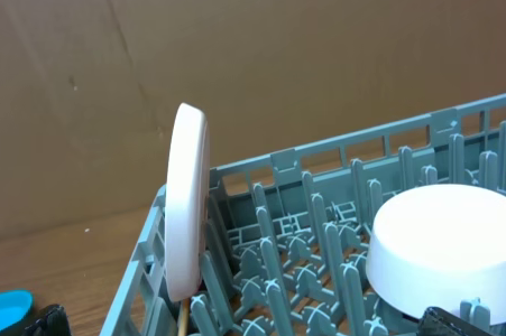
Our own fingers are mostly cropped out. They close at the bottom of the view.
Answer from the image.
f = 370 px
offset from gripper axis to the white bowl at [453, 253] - 13.1 centimetres to the right; 5.7 centimetres down
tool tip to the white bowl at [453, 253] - 18.6 centimetres
